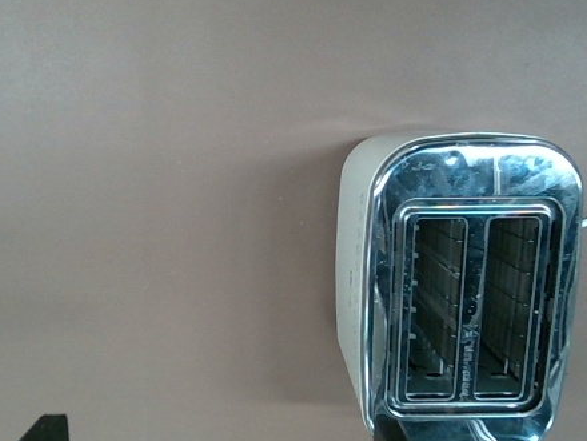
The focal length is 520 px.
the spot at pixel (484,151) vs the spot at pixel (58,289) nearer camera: The spot at pixel (484,151).
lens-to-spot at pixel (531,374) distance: 395 mm.
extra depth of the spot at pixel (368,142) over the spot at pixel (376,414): 104 mm.
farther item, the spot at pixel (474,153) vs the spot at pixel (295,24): The spot at pixel (295,24).
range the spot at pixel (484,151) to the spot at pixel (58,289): 444 mm.
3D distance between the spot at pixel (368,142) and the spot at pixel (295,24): 138 mm.
